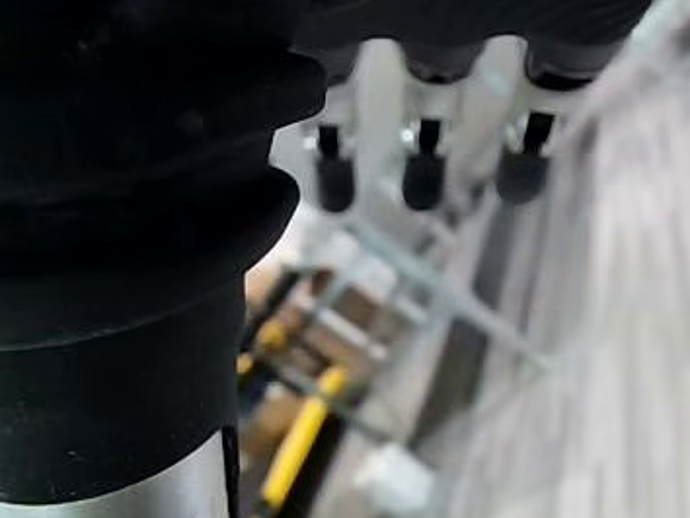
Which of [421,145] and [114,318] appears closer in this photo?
[114,318]

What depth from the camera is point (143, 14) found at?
1.99 inches

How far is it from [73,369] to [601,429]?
117.5cm

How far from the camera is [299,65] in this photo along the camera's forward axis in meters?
0.064

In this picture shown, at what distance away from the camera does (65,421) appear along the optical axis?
0.067m

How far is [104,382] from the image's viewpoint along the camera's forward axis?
65 millimetres

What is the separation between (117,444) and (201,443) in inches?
0.43

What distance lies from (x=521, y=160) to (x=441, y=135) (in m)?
0.024

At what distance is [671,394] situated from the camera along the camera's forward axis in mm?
978

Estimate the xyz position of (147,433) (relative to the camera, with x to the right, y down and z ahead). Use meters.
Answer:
(-0.024, 0.021, 0.071)

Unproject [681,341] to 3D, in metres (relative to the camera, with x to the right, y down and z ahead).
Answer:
(0.589, 0.146, 1.039)

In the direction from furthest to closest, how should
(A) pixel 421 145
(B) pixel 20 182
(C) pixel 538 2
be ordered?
(A) pixel 421 145 → (C) pixel 538 2 → (B) pixel 20 182

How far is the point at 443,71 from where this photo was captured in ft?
0.430

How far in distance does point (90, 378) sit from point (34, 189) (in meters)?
0.024

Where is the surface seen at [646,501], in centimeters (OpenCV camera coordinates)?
(45.1, 36.4, 88.3)

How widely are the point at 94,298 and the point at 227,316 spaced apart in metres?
0.016

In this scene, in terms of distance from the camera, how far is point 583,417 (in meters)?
1.158

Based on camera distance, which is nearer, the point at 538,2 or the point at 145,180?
the point at 145,180

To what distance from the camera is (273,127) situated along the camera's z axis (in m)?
0.060

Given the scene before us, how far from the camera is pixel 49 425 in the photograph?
6.7 cm

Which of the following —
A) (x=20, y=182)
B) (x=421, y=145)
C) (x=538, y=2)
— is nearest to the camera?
(x=20, y=182)

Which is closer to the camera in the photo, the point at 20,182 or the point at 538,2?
the point at 20,182
